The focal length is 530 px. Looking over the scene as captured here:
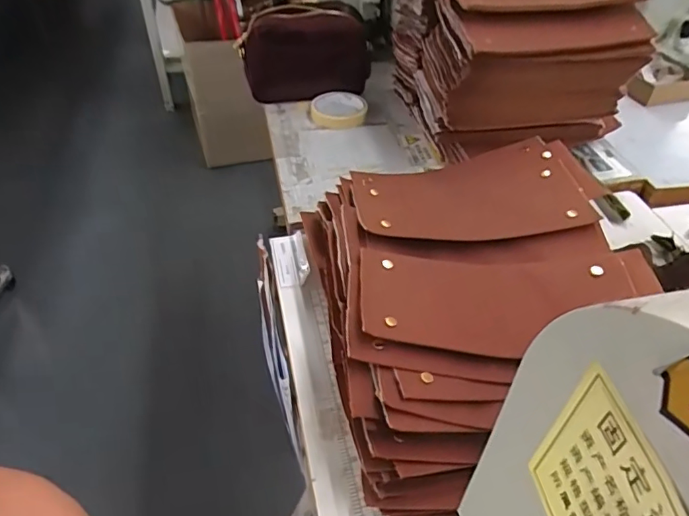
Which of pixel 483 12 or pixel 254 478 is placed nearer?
pixel 483 12

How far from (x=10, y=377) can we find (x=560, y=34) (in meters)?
1.493

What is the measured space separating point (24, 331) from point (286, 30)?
1164 mm

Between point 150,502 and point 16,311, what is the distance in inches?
25.09

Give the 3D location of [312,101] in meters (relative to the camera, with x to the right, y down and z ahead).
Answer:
(-0.050, -0.243, 0.825)

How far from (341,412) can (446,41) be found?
1.532ft

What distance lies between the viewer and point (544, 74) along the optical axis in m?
0.645

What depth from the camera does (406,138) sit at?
78.5 centimetres

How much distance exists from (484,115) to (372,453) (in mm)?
468

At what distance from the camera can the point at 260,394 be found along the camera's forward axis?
1553 millimetres

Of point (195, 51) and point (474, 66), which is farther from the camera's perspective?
point (195, 51)

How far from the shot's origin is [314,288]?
1.890ft

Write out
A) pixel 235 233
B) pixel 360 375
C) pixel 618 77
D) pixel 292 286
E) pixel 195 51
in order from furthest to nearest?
pixel 235 233, pixel 195 51, pixel 618 77, pixel 292 286, pixel 360 375

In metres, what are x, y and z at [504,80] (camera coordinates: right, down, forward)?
(0.196, -0.217, 0.641)

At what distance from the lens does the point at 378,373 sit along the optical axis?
41.4 centimetres

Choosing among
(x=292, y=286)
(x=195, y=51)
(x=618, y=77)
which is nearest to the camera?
(x=292, y=286)

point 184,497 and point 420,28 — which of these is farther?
point 184,497

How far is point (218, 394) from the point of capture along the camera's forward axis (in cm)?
153.4

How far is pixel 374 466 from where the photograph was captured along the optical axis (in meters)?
0.395

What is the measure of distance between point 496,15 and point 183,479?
1.416 metres

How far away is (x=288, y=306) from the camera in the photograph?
574 mm

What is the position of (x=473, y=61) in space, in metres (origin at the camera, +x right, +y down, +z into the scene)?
(0.150, -0.228, 0.607)

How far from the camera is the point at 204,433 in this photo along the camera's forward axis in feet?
4.996
